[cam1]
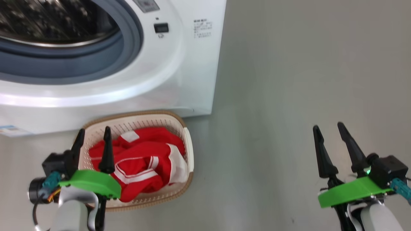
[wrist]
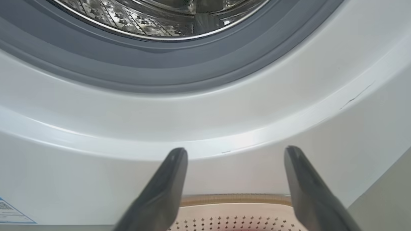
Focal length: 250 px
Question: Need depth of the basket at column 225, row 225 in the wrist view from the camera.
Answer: 35.6 centimetres

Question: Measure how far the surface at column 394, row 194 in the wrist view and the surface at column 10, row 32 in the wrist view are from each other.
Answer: 61.4 centimetres

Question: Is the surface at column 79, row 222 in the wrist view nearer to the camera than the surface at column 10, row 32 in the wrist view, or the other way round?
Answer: the surface at column 10, row 32 in the wrist view

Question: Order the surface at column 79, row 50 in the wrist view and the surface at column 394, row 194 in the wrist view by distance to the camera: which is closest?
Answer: the surface at column 79, row 50 in the wrist view

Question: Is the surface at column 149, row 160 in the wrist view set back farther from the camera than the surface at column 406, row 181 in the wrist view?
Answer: no

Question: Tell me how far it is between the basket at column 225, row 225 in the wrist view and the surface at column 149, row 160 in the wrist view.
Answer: 16.9 centimetres

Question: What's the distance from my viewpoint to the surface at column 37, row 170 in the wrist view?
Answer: 27.6 centimetres

